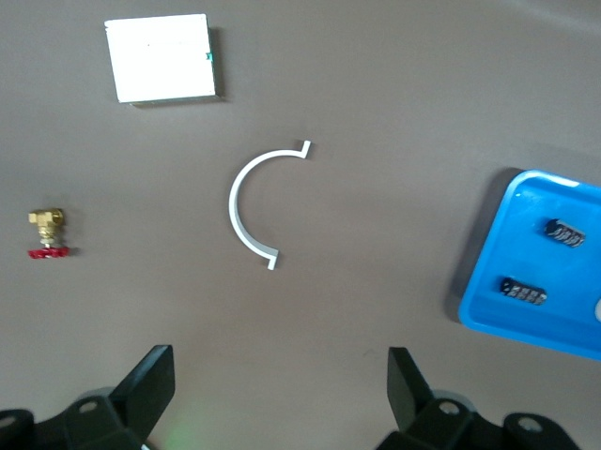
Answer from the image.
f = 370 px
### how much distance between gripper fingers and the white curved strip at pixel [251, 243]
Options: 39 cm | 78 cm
39 cm

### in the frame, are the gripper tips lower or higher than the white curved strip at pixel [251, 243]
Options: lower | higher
lower

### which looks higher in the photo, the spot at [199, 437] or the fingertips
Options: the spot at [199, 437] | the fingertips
the fingertips

